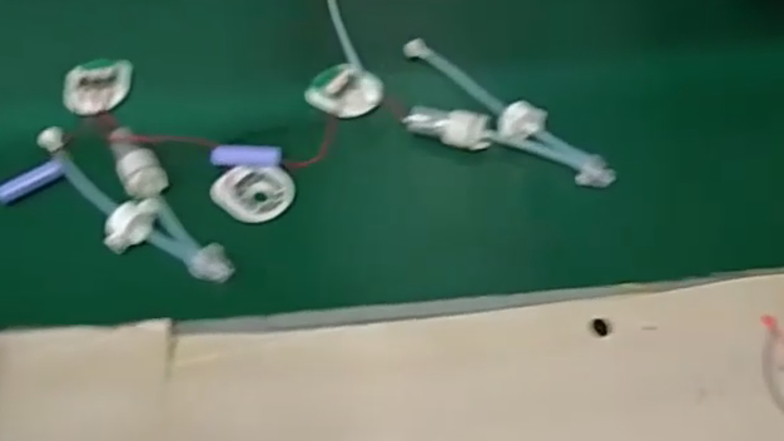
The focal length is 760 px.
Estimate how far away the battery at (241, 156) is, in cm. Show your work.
Edge pixels: (209, 155), (281, 155)
Actual size ≈ 5.5 cm
Size in pixels = 281 - 209 = 72 px
Depth = focal length * actual size / size in pixels = 760 * 5.5 / 72 = 58.1 cm
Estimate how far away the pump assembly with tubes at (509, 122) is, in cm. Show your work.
Edge pixels: (403, 52), (615, 177)
Actual size ≈ 19.4 cm
Size in pixels = sqrt((615 - 403)^2 + (177 - 52)^2) = 246 px
Depth = focal length * actual size / size in pixels = 760 * 19.4 / 246 = 59.9 cm
